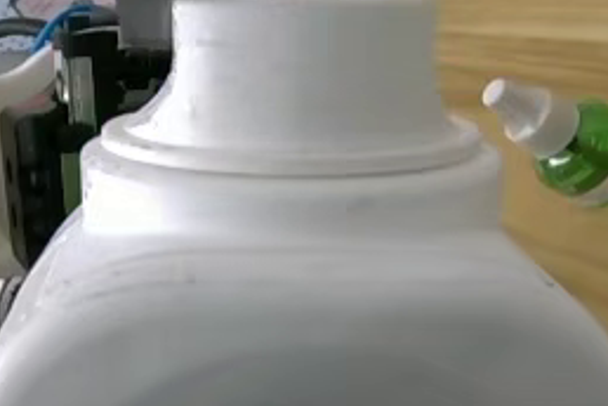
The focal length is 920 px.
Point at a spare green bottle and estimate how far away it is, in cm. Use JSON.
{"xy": [571, 142], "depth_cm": 40.2}
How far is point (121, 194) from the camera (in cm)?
7.5
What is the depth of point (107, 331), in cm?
6.8
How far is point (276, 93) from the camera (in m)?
0.070
